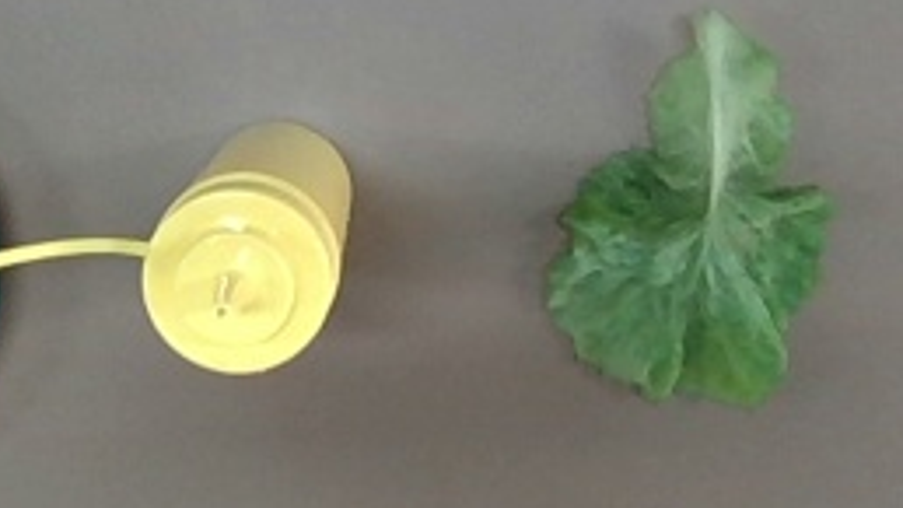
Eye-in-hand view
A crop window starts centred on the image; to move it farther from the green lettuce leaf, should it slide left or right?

Left.

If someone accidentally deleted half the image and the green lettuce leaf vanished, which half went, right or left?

Right.

